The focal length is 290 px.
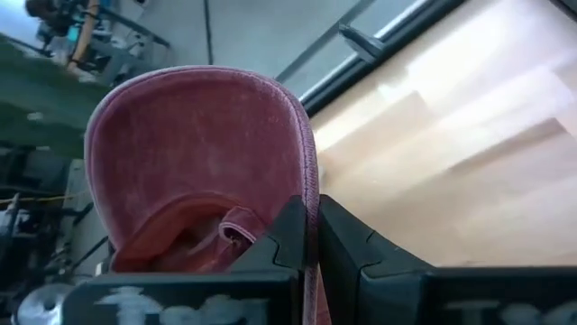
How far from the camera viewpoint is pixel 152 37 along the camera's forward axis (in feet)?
11.595

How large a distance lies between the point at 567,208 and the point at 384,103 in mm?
181

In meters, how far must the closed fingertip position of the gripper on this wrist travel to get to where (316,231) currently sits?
0.015

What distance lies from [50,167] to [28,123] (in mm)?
5474

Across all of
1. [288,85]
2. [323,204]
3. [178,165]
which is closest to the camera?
[323,204]

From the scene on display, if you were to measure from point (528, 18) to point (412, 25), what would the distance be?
0.331ft

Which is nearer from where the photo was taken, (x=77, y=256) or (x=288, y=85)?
(x=288, y=85)

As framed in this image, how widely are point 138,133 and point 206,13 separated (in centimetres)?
323.0

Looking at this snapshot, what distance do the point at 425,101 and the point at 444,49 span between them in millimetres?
58

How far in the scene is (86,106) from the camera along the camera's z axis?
0.206 meters

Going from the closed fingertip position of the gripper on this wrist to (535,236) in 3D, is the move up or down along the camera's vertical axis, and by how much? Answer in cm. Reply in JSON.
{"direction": "down", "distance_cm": 3.7}

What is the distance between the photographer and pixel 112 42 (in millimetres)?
3248

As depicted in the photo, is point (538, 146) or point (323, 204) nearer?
point (323, 204)

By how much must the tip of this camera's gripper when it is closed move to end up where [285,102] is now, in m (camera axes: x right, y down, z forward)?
(-0.011, -0.045, 0.020)

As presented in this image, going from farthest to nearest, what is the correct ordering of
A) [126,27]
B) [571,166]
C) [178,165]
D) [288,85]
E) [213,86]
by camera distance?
[126,27]
[288,85]
[571,166]
[178,165]
[213,86]

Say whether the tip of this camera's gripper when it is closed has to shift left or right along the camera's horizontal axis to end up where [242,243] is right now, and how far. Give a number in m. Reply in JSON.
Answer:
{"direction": "left", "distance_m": 0.037}

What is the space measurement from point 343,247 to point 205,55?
2.933m

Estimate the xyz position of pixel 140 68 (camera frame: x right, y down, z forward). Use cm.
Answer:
(-169.6, -108.2, 337.2)

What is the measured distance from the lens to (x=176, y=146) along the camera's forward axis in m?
0.181

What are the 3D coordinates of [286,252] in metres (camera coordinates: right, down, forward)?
(0.000, 0.020, 0.065)

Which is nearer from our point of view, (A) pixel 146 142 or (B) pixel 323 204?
(B) pixel 323 204

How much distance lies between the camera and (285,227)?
78 mm

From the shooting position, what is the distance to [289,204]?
0.096 meters

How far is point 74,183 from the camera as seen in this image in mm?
4534

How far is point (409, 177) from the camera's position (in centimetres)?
28.9

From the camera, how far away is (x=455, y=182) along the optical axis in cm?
26.0

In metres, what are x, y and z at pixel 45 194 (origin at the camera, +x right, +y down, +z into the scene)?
(-3.502, 0.476, 4.208)
